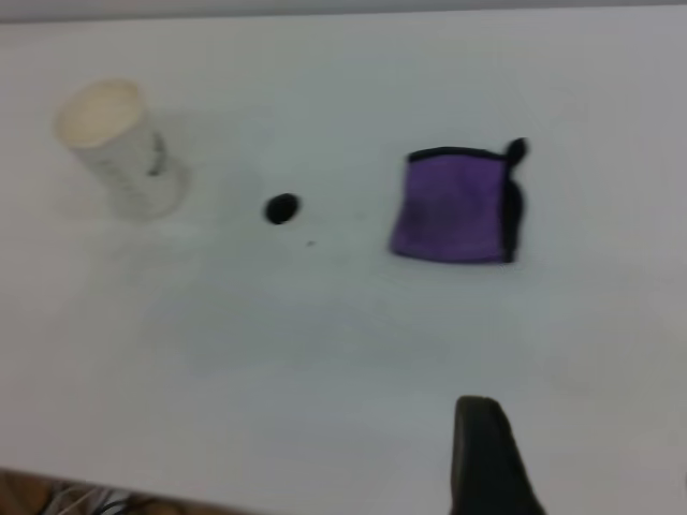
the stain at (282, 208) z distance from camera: 456 mm
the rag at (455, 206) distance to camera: 419 mm
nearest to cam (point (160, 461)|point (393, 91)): Point (160, 461)
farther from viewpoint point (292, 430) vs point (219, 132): Point (219, 132)
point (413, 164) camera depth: 448 mm
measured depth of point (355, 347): 390 mm
